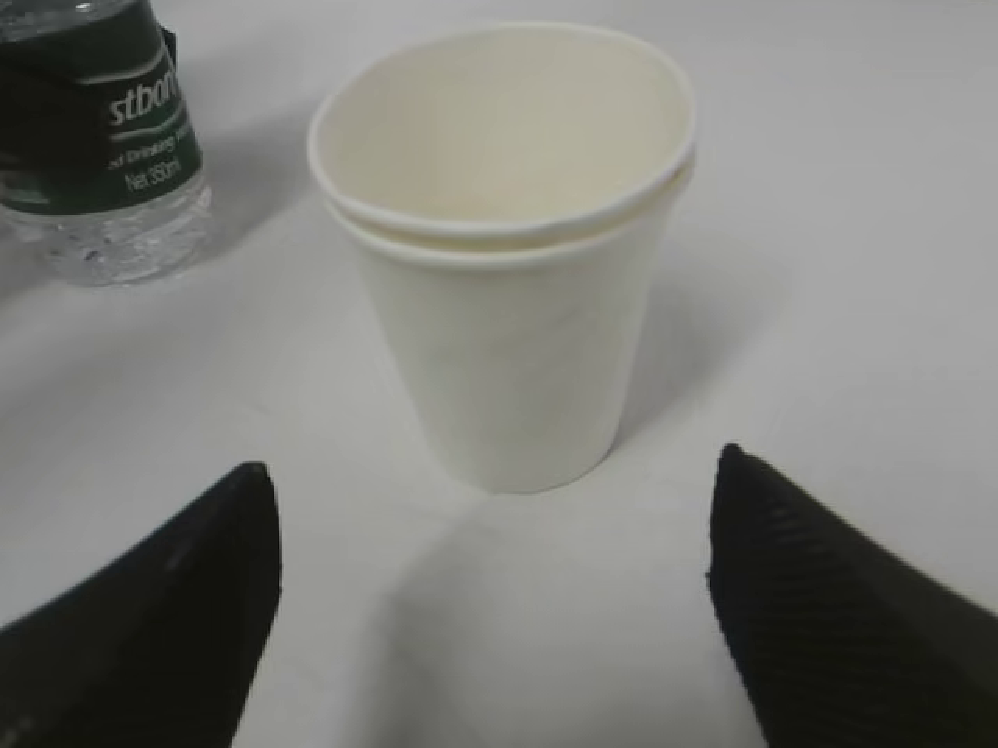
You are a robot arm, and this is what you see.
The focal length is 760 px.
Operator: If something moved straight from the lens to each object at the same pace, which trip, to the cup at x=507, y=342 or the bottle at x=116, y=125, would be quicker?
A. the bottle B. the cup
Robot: B
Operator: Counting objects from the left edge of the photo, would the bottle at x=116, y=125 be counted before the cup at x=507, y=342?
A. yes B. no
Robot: A
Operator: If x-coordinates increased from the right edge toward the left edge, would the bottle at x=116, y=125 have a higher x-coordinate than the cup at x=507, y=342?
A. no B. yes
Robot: B
